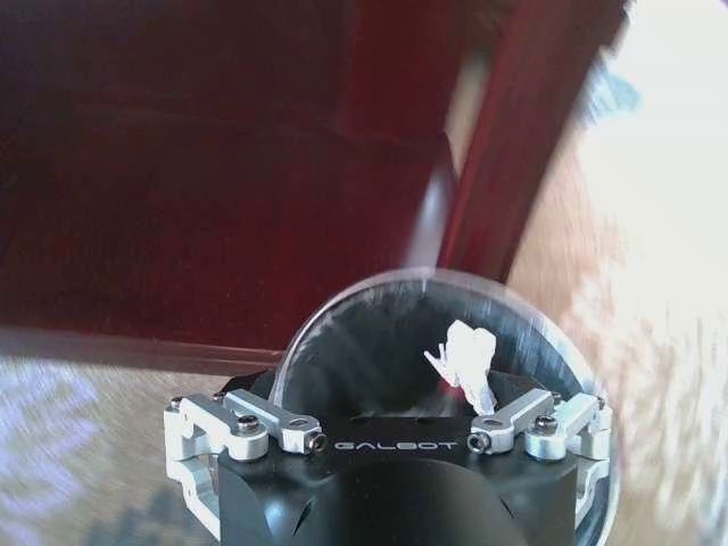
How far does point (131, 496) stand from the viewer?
47.2cm

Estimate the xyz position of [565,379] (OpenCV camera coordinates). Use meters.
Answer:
(0.151, 0.076, 0.326)

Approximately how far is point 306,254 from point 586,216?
545 millimetres

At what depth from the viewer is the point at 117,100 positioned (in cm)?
73.8

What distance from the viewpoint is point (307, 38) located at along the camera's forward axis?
2.168 feet

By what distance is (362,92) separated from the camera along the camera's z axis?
721 millimetres

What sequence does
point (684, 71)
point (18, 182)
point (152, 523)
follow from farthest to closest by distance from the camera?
point (684, 71)
point (18, 182)
point (152, 523)

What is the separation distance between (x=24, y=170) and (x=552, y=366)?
0.752 m

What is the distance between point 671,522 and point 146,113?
3.102 feet

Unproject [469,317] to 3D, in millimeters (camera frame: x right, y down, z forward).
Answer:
(91, 35, 372)

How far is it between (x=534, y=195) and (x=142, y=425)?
493 mm

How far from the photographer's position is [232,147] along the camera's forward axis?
2.381 feet

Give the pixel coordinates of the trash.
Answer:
(465, 362)

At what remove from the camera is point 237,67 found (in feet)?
2.282

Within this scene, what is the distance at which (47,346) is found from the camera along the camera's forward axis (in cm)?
52.1

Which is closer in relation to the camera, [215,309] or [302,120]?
[215,309]

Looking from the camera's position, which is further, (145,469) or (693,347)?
(693,347)

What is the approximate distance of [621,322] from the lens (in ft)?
2.245
